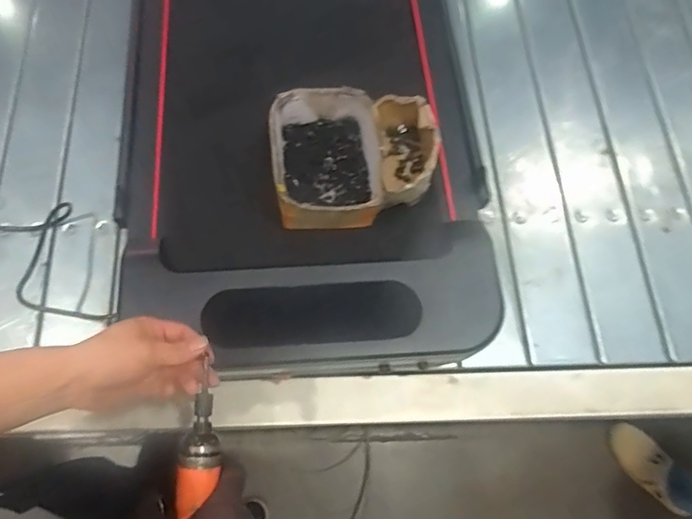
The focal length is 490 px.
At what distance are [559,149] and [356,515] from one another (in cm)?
108.3

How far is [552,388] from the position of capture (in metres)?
0.715

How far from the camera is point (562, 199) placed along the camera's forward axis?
2.745 feet

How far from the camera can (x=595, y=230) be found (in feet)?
2.706

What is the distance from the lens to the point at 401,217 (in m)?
0.706

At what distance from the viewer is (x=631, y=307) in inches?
30.92

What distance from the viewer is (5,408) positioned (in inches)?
15.49

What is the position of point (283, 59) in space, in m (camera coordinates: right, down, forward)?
(-0.140, -0.444, 1.075)

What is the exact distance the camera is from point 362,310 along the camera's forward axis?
2.019 feet

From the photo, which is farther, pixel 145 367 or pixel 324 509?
pixel 324 509

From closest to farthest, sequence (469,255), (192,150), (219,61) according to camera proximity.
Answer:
(469,255) < (192,150) < (219,61)

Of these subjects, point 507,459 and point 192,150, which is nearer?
point 192,150

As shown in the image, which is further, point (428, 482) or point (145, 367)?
point (428, 482)

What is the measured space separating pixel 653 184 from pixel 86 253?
3.049 feet

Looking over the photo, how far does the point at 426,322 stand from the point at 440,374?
0.432 ft

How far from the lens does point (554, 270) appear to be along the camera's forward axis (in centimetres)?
79.2

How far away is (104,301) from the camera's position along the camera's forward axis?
0.698 metres

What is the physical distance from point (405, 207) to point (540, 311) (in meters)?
0.263

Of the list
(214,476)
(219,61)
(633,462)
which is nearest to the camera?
(214,476)

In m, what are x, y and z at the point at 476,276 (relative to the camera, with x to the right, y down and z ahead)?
(0.160, 0.021, 0.624)

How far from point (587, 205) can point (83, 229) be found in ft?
2.669

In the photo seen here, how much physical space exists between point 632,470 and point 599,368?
850 mm

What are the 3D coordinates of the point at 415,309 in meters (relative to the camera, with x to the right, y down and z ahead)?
(0.085, 0.062, 0.620)
